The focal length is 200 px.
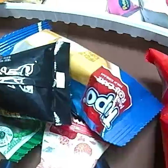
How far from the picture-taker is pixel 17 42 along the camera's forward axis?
13.4 centimetres

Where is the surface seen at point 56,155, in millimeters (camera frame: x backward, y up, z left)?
(-110, -43, 16)

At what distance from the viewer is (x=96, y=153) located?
0.112 m

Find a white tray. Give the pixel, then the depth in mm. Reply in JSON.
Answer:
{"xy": [83, 14], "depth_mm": 169}

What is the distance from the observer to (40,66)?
0.107m

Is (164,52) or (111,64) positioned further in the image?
(164,52)

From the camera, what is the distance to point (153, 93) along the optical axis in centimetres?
15.2

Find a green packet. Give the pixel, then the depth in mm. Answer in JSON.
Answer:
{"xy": [9, 136], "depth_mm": 116}

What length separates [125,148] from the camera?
0.405 ft

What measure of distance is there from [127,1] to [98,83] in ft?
0.381

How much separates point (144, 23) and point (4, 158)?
6.26 inches

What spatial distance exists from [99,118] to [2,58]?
6.7 centimetres

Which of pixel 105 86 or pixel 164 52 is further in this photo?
pixel 164 52

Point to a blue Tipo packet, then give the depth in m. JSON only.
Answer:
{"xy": [101, 100], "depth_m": 0.113}

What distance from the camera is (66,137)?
11.5cm

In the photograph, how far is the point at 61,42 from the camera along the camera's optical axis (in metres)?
0.117

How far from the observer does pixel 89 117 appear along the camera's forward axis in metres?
0.113

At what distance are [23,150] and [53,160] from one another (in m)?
0.021

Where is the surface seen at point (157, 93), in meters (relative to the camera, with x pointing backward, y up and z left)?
(-0.152, -0.006, -0.061)
